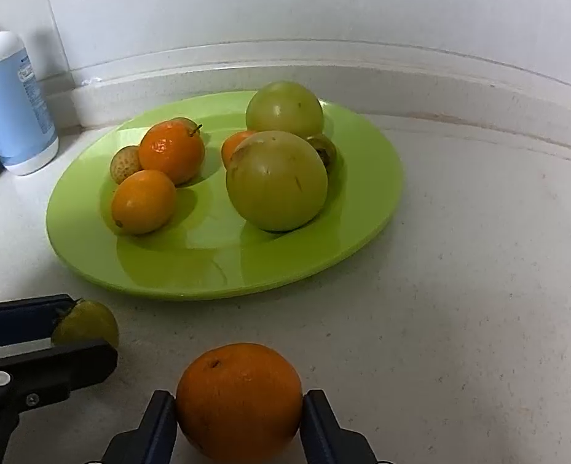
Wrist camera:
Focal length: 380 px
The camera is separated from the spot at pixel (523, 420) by 12.1 centimetres.
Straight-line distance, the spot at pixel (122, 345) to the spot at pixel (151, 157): 11.5 centimetres.
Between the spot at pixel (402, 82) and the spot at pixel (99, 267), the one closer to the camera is the spot at pixel (99, 267).
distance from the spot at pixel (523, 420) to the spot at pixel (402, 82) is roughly 27.0 centimetres
